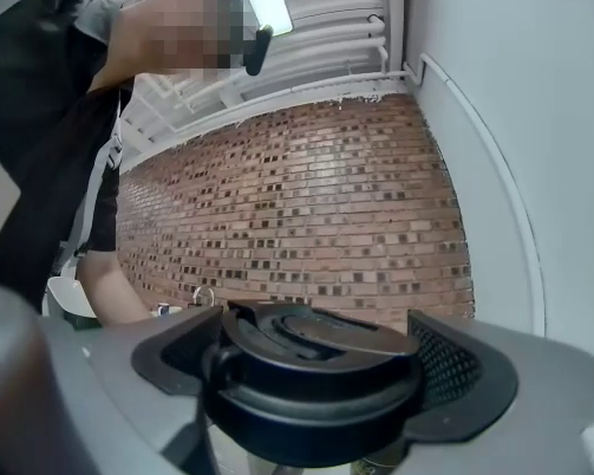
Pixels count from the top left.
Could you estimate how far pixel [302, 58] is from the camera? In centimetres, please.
96.5 cm

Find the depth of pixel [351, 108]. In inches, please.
42.1 in

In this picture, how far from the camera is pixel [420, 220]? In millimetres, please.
755 mm

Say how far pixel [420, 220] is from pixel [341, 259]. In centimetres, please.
44.0 cm

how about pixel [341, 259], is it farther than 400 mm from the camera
yep

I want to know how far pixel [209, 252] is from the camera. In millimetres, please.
1116 mm

